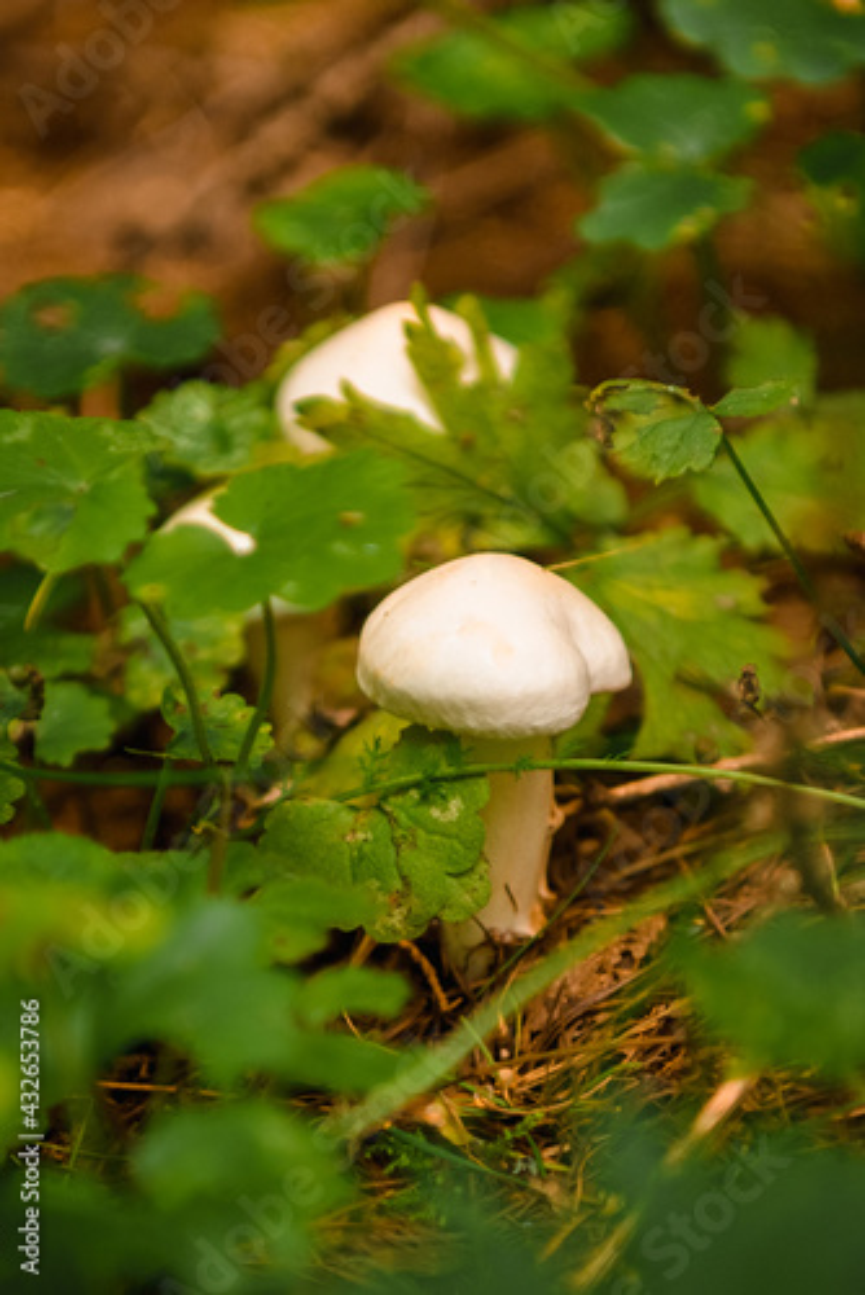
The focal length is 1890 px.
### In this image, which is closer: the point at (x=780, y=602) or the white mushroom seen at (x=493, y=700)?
Closer: the white mushroom seen at (x=493, y=700)

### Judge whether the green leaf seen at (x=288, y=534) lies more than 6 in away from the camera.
Yes

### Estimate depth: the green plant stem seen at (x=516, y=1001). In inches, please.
The camera is 13 in from the green plant stem seen at (x=516, y=1001).

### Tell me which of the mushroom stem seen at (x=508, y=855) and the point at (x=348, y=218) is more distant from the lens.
I'd go with the point at (x=348, y=218).

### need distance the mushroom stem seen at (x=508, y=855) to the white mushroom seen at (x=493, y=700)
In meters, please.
The distance is about 0.05 m.

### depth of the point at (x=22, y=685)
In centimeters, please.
The depth is 36 cm.

